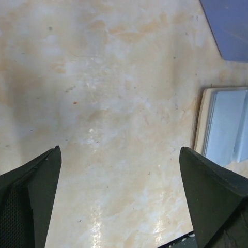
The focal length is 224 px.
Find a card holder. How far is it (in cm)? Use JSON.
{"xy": [201, 118], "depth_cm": 24.5}
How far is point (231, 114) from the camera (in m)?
0.263
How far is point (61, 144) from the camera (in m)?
0.180
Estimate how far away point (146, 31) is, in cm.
19.3
